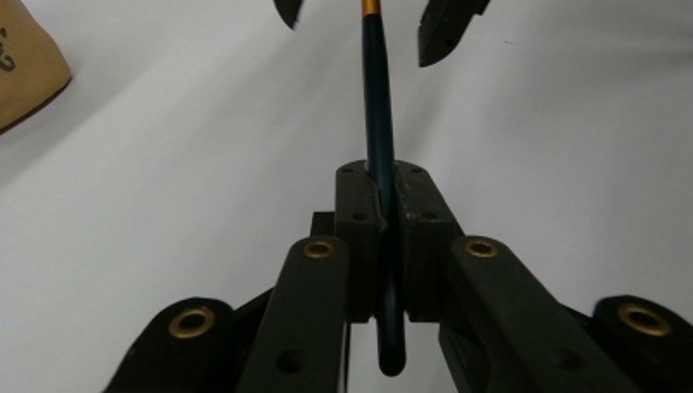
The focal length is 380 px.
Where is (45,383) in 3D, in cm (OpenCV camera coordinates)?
(-9.9, 6.2, 12.5)

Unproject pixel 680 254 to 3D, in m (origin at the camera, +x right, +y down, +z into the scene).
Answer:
(0.125, 0.022, 0.136)

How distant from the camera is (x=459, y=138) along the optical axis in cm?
17.4

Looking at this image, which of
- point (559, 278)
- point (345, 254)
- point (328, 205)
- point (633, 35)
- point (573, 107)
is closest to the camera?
point (345, 254)

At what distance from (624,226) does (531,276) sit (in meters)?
0.110

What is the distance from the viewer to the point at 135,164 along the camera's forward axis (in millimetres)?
177

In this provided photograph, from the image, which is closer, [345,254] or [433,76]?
[345,254]

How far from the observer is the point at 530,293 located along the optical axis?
6.1 centimetres

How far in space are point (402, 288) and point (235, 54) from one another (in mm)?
188

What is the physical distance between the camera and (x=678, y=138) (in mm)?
166

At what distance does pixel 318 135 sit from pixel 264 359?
0.459ft

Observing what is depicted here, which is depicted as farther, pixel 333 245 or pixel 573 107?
pixel 573 107

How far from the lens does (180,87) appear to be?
8.13 inches

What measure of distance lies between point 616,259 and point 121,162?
0.215 m

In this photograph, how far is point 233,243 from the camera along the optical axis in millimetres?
150

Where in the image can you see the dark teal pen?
(380,116)

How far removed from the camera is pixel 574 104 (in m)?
0.182

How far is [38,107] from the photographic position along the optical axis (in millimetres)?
203
